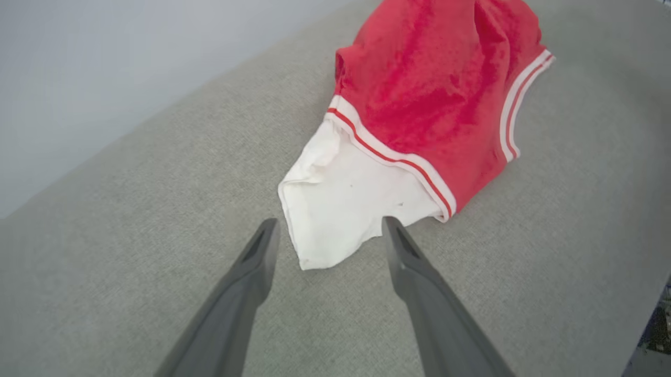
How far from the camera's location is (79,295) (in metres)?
0.198

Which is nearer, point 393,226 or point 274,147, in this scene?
point 393,226

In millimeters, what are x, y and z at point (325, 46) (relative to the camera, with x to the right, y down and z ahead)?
(-12, -171, 328)

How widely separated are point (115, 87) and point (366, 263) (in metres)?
0.439

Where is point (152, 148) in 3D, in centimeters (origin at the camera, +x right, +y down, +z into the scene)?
(-19.1, -3.4, 26.7)

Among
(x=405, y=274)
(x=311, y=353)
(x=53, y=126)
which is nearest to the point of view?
(x=405, y=274)

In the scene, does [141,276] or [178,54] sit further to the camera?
[178,54]

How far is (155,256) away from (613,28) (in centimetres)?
61.9

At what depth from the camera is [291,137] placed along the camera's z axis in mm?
256

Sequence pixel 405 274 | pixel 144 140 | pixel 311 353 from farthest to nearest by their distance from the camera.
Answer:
pixel 144 140
pixel 311 353
pixel 405 274

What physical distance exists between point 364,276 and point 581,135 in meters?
0.263

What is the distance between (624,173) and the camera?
0.237 m

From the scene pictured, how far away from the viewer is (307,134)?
0.255m

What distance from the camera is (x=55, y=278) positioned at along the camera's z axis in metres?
0.206

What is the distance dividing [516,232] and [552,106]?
15.5 cm

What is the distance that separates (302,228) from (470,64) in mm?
233

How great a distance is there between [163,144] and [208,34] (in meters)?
0.257

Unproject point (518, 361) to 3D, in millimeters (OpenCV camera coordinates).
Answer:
(130, 128, 175)

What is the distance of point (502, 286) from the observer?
0.639ft

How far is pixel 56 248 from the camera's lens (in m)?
0.219

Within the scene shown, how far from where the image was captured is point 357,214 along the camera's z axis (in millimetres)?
210

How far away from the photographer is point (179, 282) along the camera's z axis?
0.648 feet

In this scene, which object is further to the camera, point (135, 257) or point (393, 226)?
point (135, 257)
